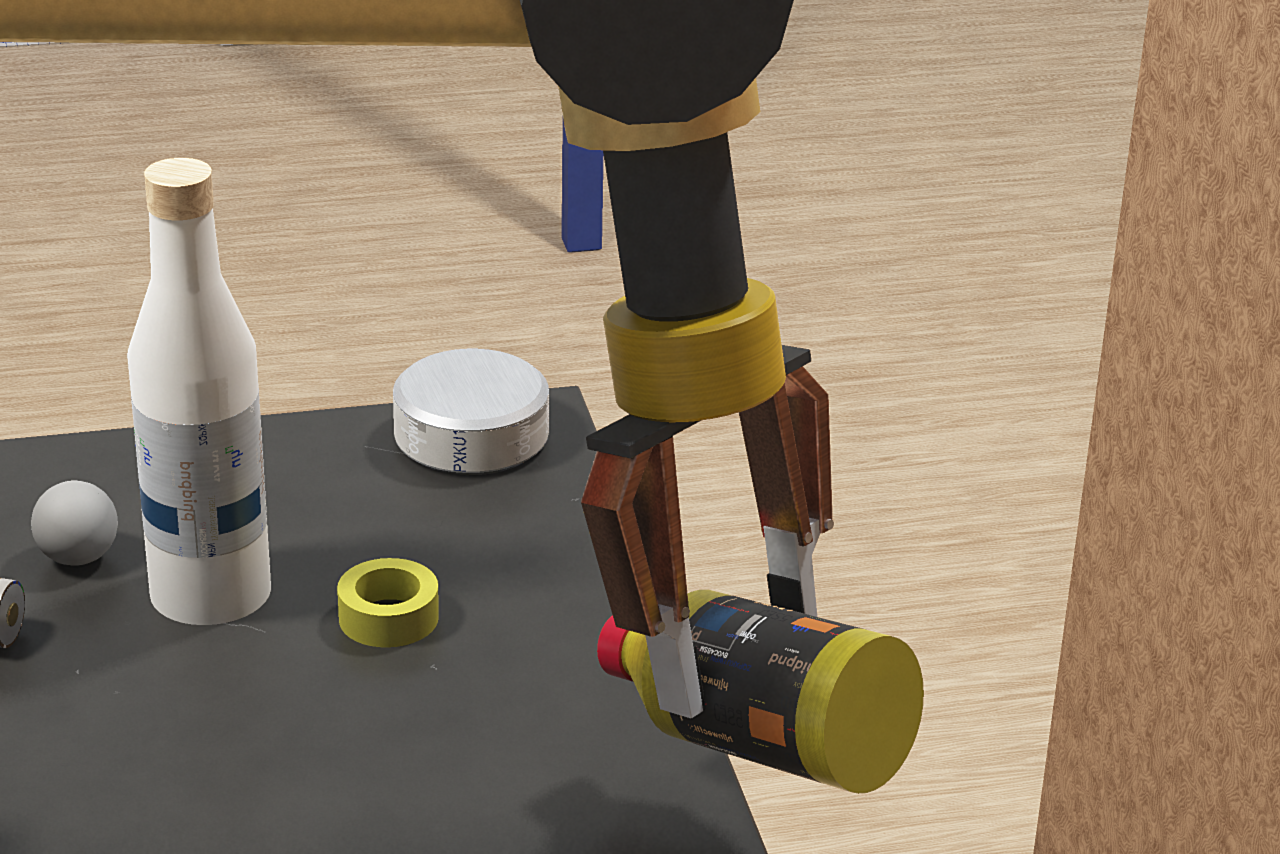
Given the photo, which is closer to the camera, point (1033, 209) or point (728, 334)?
point (728, 334)

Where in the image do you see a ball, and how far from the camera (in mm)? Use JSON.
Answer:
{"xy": [74, 523], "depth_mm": 1257}

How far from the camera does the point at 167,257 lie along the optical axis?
1.16 metres

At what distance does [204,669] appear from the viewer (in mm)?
1212

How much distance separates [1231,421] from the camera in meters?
1.36

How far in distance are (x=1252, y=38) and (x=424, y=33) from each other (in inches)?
21.23

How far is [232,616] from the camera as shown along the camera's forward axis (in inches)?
49.00

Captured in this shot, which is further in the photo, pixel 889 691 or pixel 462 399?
pixel 462 399

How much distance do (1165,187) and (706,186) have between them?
515 mm

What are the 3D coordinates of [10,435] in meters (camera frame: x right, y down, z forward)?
(-0.710, 0.010, 2.854)

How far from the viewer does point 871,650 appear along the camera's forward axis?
1026 mm

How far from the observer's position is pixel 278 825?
1116 millimetres

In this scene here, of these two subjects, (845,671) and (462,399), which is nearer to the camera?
(845,671)

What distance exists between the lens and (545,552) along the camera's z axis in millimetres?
1304

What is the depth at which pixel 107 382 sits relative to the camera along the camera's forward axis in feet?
9.71

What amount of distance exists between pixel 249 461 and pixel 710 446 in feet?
5.51

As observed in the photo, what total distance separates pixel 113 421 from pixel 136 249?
428 millimetres

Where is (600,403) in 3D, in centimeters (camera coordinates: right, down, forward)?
(-4.6, -2.7, 294.5)
